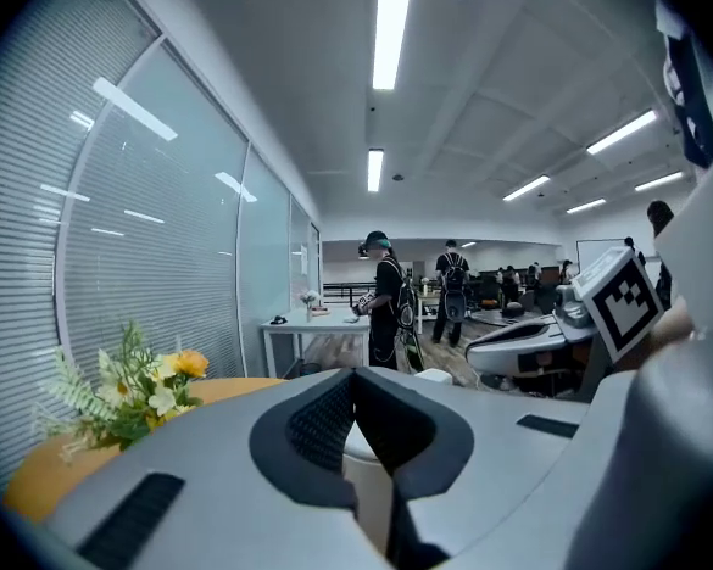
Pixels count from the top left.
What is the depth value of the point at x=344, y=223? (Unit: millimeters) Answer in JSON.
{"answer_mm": 4251}
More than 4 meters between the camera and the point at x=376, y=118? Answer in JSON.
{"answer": false}
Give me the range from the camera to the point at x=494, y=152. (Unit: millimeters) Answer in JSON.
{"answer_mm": 2683}
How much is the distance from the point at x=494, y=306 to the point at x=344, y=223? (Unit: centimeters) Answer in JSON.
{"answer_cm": 412.3}
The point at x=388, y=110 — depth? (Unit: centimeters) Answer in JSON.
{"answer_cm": 202.8}
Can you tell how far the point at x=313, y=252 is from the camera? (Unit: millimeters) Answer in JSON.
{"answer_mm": 3491}
